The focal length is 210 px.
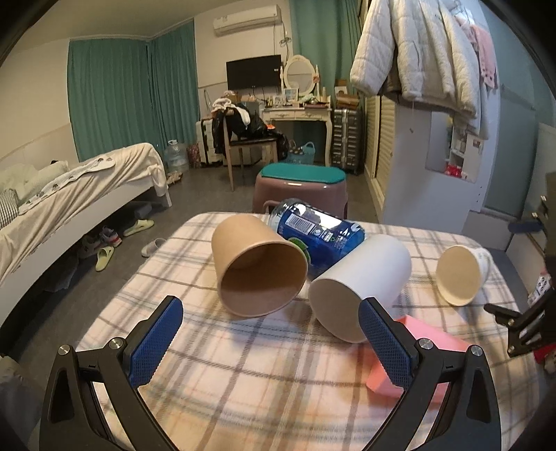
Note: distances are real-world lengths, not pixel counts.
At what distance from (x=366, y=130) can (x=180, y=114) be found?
274.8 centimetres

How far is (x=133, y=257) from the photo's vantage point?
3.744ft

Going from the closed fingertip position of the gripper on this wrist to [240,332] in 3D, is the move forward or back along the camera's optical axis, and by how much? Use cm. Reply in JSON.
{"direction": "forward", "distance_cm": 6.7}

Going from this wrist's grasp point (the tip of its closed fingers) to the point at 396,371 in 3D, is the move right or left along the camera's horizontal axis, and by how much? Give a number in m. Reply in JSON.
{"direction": "right", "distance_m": 0.050}

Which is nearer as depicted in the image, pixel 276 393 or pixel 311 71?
pixel 276 393

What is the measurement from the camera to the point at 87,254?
1110 mm

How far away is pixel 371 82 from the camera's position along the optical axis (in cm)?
60.0

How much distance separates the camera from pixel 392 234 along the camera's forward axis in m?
0.313

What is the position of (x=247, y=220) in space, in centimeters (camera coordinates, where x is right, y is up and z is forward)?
(-2.4, 1.8, 22.7)

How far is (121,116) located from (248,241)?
11.687 ft

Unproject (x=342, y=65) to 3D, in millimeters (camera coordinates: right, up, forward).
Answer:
(853, 2019, 1785)

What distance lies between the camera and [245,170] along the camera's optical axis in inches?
93.25

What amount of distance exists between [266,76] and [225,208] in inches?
73.56

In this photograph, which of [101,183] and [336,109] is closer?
[101,183]

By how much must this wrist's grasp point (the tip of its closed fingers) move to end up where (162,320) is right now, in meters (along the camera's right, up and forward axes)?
(-0.048, -0.002, -0.048)

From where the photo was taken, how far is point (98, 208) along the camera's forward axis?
40.36 inches

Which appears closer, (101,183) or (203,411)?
(203,411)

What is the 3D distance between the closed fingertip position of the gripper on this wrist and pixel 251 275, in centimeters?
13.3

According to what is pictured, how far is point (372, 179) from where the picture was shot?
5.634ft

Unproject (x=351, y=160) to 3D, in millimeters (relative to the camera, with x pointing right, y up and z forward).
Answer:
(870, 824, 2059)

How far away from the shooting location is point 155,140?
3076 mm

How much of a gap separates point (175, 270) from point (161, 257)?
0.151 ft

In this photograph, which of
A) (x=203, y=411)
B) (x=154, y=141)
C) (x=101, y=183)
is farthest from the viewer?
(x=154, y=141)

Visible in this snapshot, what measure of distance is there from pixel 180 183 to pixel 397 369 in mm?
2518

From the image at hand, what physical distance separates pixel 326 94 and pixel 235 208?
1751 mm

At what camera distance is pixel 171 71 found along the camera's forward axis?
2381mm

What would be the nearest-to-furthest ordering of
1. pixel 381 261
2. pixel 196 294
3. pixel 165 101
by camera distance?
pixel 381 261 < pixel 196 294 < pixel 165 101
